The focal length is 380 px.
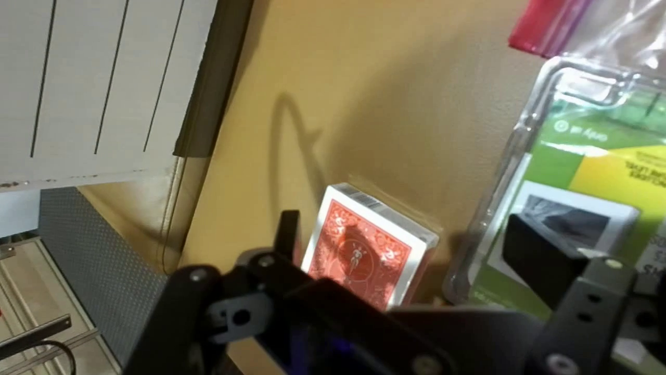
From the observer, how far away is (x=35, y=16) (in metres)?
0.219

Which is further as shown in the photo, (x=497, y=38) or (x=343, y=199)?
(x=343, y=199)

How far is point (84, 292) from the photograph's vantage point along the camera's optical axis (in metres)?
1.872

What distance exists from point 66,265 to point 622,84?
236.3 cm

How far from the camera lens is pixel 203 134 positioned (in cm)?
38.4

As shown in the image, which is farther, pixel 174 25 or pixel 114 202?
pixel 114 202

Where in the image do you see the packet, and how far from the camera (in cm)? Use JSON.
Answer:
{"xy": [556, 169], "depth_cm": 17.3}

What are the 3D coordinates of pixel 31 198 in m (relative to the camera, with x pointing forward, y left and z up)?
(1.896, 1.504, -0.049)

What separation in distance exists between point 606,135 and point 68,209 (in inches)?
82.59

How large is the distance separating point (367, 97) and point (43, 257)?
7.849ft

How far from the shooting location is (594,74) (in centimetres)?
16.2

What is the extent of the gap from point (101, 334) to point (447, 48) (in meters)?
2.171

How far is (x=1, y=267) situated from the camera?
1.876 meters

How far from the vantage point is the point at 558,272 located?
0.417 ft

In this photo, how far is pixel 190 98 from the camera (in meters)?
0.349

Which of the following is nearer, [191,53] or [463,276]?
[463,276]

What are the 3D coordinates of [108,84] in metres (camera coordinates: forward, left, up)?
(0.274, 0.163, 0.075)

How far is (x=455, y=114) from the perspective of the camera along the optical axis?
20.0 cm
